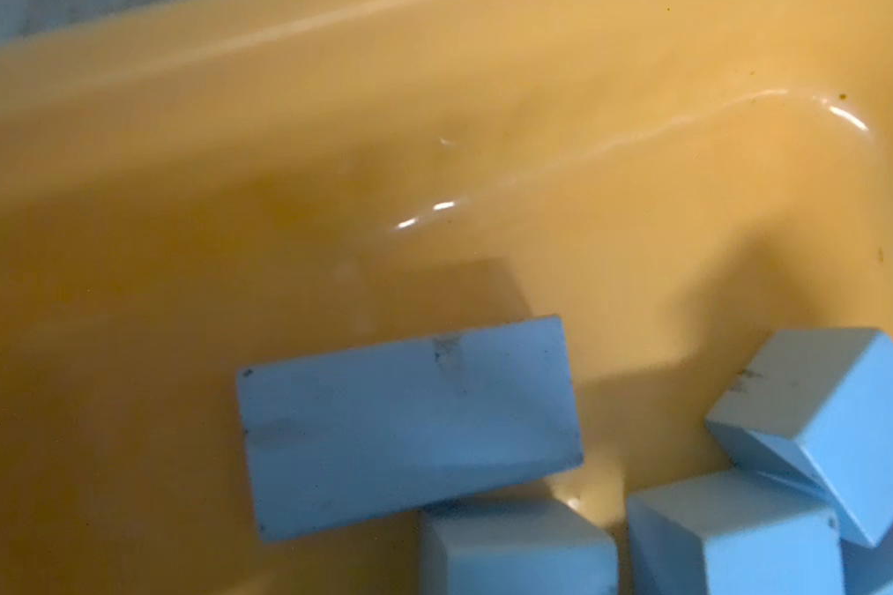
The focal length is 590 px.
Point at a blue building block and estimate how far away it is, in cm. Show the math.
Pixel: (396, 427)
Edge pixels: (247, 456), (574, 398)
Apparent size = √((574 - 247)² + (456 - 398)²) = 332 px
Real size ≈ 5.9 cm
Depth = focal length · real size / apparent size = 590 · 5.9 / 332 = 10.5 cm
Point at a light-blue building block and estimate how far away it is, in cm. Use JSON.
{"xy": [731, 540], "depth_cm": 11.2}
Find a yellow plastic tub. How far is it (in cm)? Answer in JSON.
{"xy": [860, 81], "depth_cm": 15.3}
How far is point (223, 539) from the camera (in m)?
0.115
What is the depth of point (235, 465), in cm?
11.6
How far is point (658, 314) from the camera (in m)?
0.141
